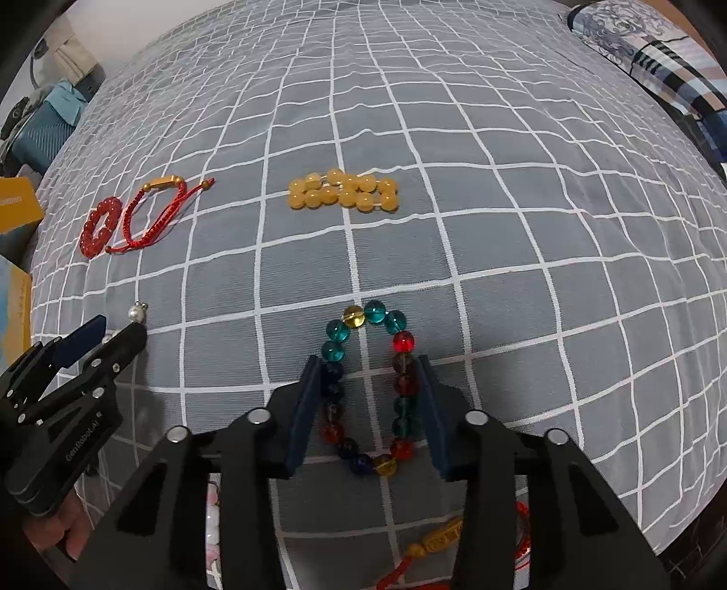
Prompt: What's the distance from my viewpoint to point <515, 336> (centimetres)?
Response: 11.5 cm

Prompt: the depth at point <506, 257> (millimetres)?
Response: 128 mm

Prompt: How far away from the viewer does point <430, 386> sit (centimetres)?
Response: 9.1 cm

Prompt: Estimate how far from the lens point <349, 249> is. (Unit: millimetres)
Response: 135 mm

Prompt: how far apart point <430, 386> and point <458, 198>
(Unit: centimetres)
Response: 10.2 cm

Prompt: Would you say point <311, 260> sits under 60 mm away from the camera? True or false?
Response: false

